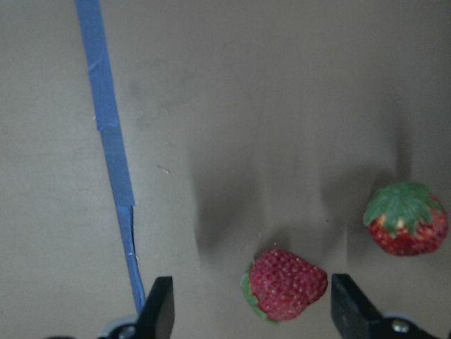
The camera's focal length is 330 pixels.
The TCP must translate sideways to align with the strawberry at [404, 218], by 6.0 centimetres right.
Distance from the claw tips to the green leafy cap at [404, 201] is estimated at 8.0 centimetres.
